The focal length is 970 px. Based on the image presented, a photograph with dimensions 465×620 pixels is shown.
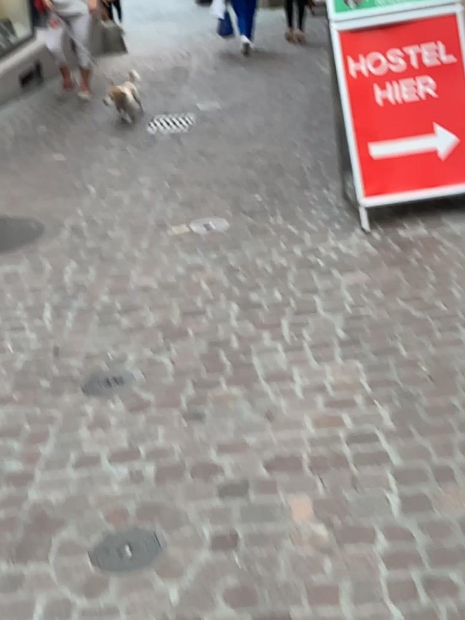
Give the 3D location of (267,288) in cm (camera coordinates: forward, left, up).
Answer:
(403, -15, 9)

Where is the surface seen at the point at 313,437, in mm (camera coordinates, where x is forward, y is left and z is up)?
(2887, -233, -367)

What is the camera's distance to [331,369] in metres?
3.27

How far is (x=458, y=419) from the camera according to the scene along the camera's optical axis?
9.48 feet

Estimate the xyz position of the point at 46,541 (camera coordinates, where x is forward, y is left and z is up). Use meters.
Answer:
(2.55, 0.48, -0.59)

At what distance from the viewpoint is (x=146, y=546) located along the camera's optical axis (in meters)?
2.50

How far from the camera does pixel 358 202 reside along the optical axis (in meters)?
4.75

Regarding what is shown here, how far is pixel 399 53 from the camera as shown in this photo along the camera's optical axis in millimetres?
4622

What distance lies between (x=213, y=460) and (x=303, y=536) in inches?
17.6

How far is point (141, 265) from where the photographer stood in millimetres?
4433

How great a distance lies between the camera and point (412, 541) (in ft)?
7.91

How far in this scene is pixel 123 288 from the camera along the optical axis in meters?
4.18

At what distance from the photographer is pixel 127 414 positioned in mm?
3132
